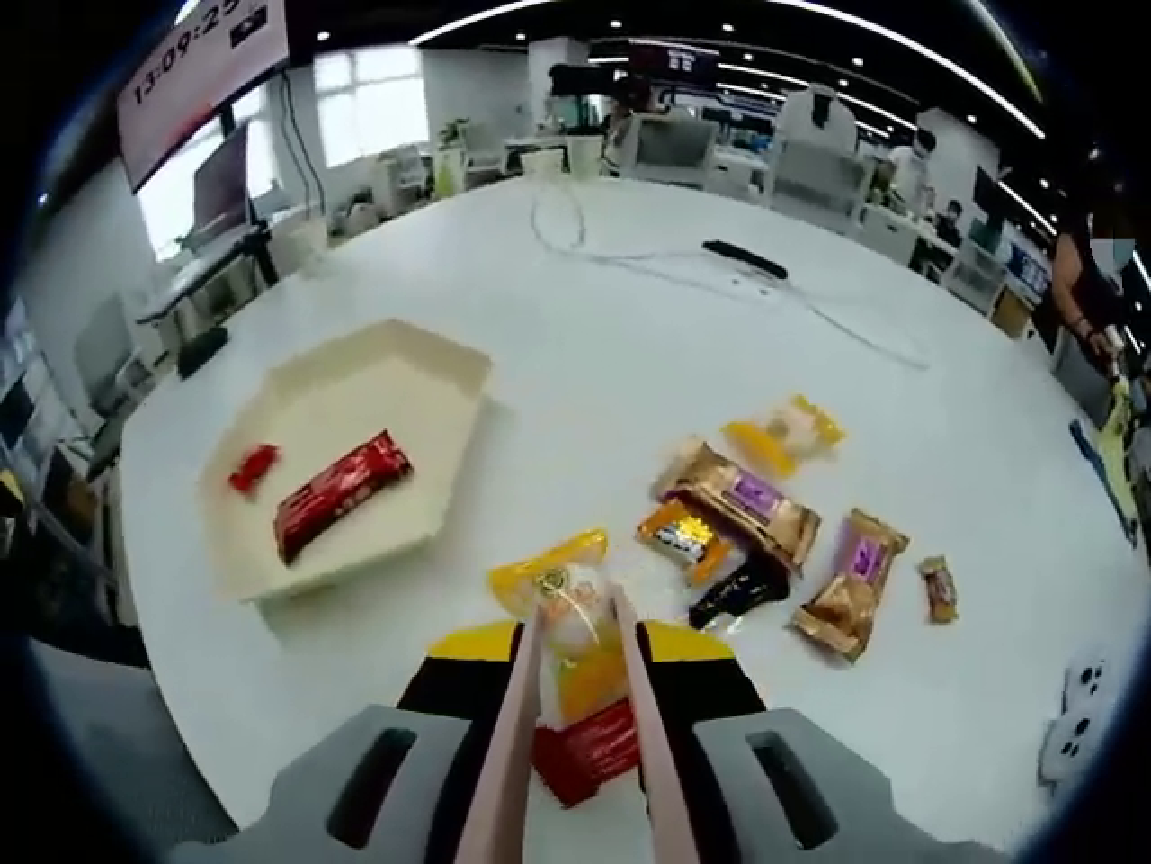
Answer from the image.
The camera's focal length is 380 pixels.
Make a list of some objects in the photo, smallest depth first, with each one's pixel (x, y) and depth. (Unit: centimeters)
red snack packet: [572, 762], 10.1 cm
yellow wrapped snack: [581, 629], 12.0 cm
brown candy bar: [840, 618], 12.8 cm
black wrapped candy: [761, 580], 15.0 cm
brown candy bar: [776, 524], 16.0 cm
red snack packet: [374, 465], 18.3 cm
yellow wrapped snack: [799, 431], 20.1 cm
beige octagonal tray: [425, 387], 23.9 cm
office chair: [813, 182], 109.2 cm
office chair: [655, 148], 139.0 cm
office chair: [484, 152], 269.2 cm

